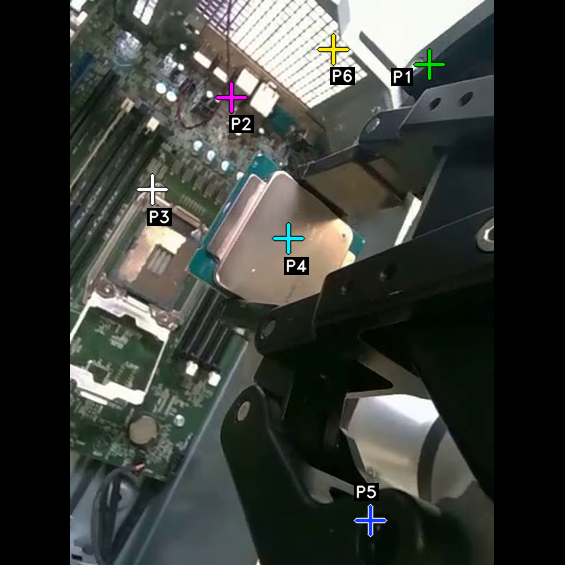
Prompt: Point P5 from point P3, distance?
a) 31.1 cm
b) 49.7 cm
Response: a

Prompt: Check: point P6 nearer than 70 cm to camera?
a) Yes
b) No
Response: a

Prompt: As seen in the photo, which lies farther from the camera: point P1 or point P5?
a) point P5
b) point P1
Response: b

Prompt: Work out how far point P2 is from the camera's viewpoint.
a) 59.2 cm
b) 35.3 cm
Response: b

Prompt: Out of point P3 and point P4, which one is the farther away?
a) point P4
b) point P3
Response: b

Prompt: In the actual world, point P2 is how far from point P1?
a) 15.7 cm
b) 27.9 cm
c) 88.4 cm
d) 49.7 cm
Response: b

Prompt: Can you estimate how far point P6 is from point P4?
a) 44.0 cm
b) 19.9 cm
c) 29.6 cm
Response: b

